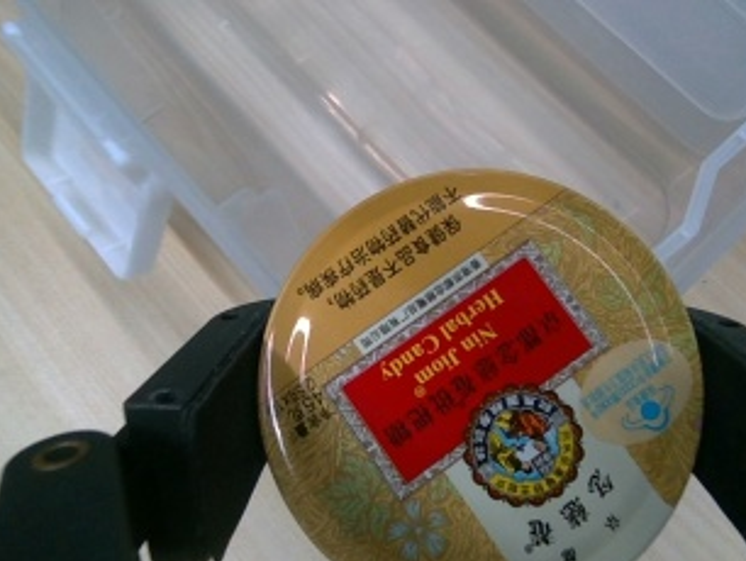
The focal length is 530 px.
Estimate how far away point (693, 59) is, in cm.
28.9
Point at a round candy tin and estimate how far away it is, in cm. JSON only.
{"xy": [483, 396], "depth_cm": 7.1}
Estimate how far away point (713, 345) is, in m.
0.079
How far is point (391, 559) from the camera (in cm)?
6.8
